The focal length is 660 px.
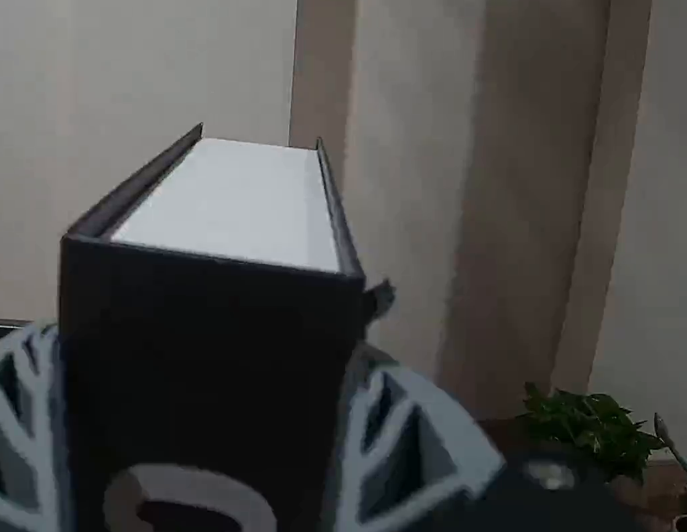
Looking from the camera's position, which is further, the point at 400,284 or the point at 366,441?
the point at 400,284

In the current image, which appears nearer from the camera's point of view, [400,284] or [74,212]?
[74,212]

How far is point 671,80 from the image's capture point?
1504mm

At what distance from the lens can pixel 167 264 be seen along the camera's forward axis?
0.102m

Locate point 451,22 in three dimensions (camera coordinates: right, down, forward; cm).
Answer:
(27.9, -58.0, 158.6)

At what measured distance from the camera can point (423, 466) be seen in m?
0.098

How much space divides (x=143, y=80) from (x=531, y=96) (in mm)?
960

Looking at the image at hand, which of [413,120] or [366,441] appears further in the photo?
[413,120]

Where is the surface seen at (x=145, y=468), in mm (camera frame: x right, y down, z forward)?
(-33, 36, 111)

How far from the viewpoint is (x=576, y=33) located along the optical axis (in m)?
1.633

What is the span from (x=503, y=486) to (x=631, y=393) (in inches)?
73.61

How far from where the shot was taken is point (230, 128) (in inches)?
55.71

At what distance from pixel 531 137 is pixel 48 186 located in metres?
1.242

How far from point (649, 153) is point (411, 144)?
541mm

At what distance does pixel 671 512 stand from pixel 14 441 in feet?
5.975

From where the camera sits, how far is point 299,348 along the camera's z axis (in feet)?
0.348

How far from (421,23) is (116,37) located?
2.425ft

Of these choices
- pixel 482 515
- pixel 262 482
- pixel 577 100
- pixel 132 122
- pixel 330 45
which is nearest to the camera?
pixel 482 515

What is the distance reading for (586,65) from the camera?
1666 mm

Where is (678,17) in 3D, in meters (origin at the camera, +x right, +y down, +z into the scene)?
(0.762, -0.533, 1.456)

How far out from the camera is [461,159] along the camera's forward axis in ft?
5.604

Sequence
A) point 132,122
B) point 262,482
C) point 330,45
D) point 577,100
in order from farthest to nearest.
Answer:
point 577,100 > point 330,45 > point 132,122 > point 262,482

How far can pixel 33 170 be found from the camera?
1.549 m
